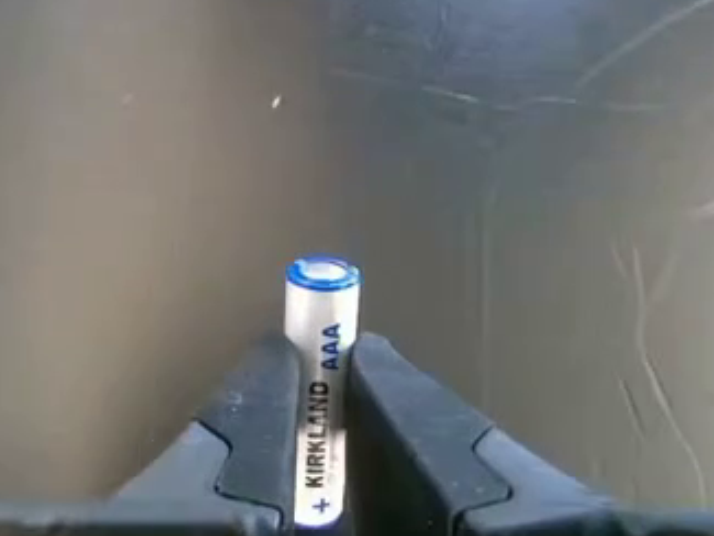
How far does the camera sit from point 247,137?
0.14 meters

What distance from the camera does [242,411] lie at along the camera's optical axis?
0.08 m

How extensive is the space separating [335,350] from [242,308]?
3.3 cm

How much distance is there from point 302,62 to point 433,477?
105 mm

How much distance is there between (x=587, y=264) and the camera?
0.15 metres

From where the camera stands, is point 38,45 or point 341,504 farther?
point 38,45

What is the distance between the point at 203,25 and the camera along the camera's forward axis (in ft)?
0.48

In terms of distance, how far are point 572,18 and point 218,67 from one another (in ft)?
0.27

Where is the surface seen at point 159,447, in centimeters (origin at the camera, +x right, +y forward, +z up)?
(-3.5, 12.2, -3.2)

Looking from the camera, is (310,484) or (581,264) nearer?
(310,484)

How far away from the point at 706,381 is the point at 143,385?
0.355 feet

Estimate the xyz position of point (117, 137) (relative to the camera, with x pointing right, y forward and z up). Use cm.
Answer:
(-4.8, 13.5, 2.6)

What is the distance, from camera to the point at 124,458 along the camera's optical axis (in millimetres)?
121

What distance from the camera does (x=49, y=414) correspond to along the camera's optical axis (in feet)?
0.39

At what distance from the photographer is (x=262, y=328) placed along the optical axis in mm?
133

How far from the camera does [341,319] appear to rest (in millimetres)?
103

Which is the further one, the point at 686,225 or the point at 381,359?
the point at 686,225

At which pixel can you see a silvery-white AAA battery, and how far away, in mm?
(321, 372), 106 mm
